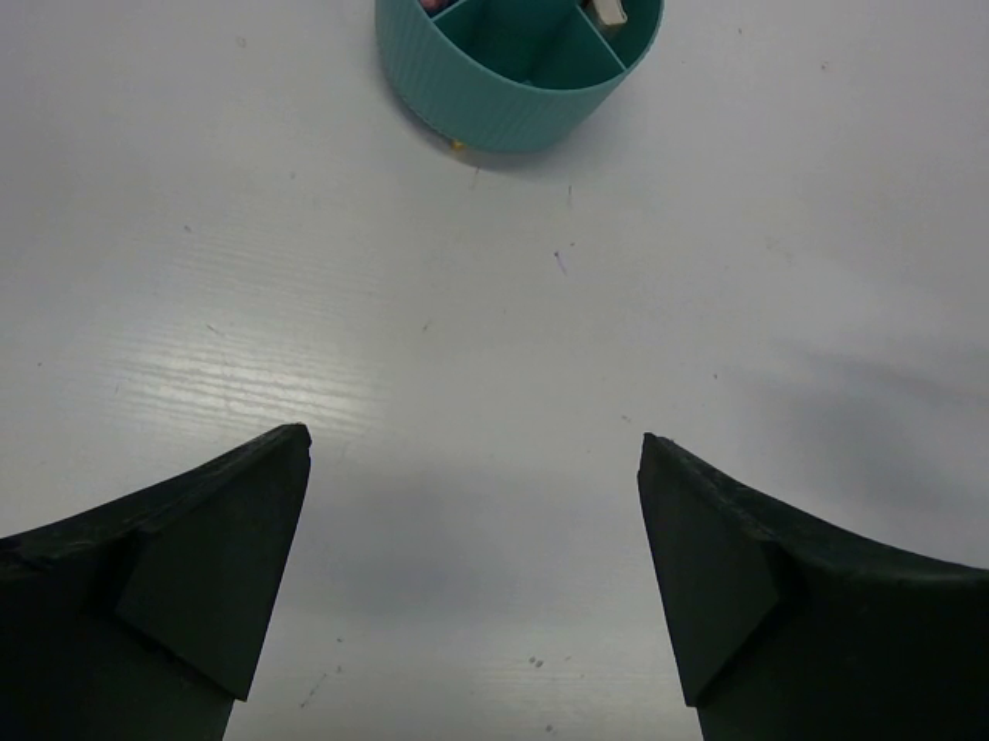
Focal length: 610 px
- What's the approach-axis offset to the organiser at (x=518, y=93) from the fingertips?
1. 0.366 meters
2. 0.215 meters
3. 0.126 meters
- 2.
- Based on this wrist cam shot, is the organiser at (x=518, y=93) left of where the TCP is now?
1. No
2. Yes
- 1.
